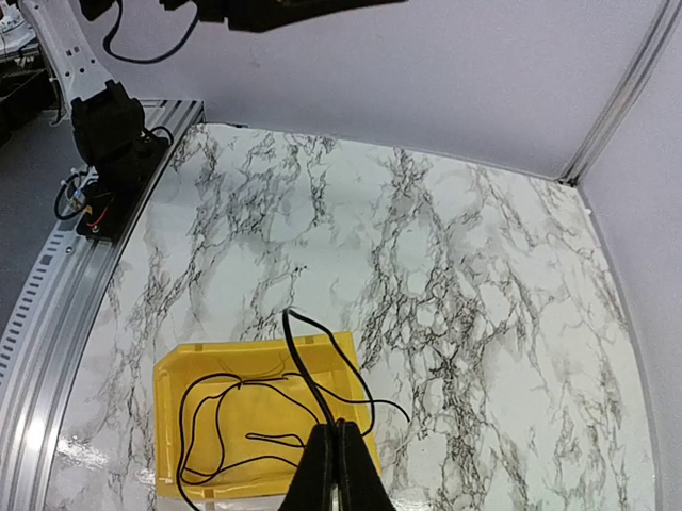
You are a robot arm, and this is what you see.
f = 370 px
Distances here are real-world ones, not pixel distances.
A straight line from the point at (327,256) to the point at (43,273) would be 36.8cm long.
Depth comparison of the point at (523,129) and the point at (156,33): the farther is the point at (523,129).
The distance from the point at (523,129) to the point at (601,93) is 16.9cm.
